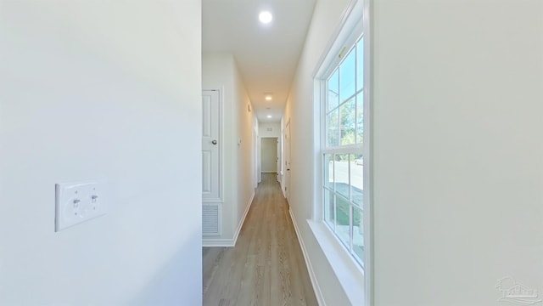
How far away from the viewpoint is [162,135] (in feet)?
3.67

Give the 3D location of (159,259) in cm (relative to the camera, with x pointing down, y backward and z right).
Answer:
(47, -107, -49)

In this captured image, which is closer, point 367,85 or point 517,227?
point 517,227

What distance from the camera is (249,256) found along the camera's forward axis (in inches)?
117

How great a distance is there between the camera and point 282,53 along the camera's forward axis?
343cm

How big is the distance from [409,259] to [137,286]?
3.00 feet

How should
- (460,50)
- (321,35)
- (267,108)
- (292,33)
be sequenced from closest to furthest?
(460,50)
(321,35)
(292,33)
(267,108)

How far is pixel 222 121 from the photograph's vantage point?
3.37 meters

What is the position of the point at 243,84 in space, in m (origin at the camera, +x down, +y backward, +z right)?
(-1.33, -4.75, -0.54)

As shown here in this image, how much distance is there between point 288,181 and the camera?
5824 millimetres

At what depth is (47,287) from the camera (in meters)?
0.53

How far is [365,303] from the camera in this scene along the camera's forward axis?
1034 millimetres

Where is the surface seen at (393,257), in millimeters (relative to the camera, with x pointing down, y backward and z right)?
(346, -811, 405)

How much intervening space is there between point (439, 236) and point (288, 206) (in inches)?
203

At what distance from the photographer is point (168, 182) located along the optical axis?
46.6 inches

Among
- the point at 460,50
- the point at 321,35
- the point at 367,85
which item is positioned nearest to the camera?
the point at 460,50

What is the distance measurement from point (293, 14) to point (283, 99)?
3.67m

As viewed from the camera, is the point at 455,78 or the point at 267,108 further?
the point at 267,108

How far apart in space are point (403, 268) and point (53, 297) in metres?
0.91

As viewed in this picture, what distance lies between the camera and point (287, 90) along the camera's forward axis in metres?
5.34

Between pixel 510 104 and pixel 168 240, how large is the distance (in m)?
1.27

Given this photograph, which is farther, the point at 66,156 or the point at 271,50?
the point at 271,50

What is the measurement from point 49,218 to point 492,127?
3.01ft
